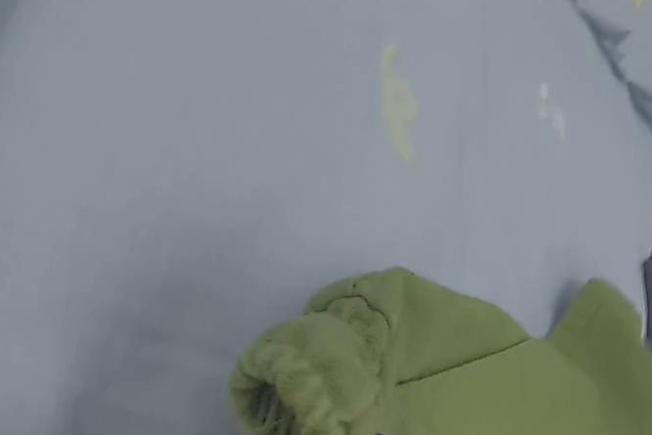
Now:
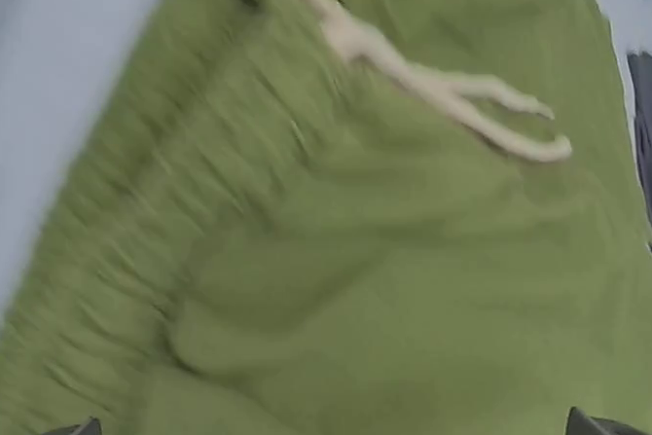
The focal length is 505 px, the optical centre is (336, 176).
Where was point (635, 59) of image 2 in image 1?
[650, 264]
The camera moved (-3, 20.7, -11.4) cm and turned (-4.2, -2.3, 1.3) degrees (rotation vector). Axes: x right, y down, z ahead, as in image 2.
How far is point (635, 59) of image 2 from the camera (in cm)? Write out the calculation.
Match in image 1: (650, 264)
Lens distortion: too large to triangulate
Depth by eye ≈ 58.6 cm
